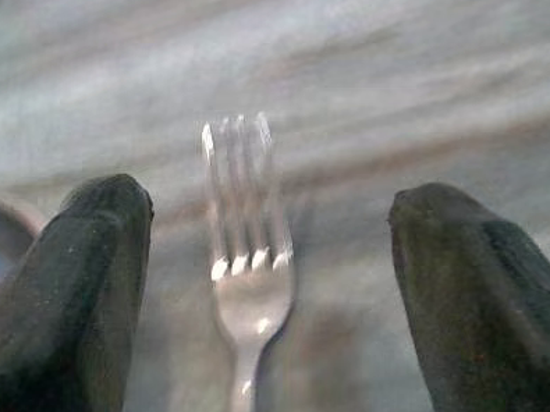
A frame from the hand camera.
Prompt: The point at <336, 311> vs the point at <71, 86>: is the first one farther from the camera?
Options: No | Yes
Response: No

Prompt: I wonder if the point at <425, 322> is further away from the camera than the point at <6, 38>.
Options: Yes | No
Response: No

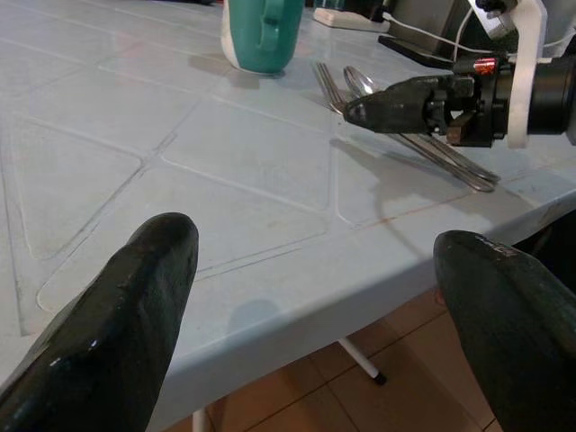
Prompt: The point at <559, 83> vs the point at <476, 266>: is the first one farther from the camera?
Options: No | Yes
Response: Yes

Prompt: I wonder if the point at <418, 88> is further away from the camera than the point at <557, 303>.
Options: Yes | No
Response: Yes

